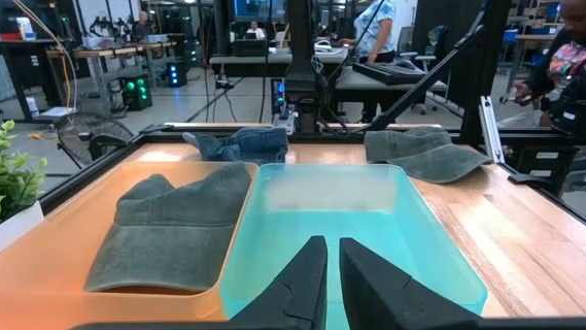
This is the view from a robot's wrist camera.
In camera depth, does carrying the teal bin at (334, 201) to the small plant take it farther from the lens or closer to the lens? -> closer
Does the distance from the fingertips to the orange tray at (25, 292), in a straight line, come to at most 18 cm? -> no
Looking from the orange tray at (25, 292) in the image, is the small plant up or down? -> up
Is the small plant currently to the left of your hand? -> yes
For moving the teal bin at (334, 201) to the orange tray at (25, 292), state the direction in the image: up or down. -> down
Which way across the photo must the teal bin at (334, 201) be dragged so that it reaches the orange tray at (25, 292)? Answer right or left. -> left
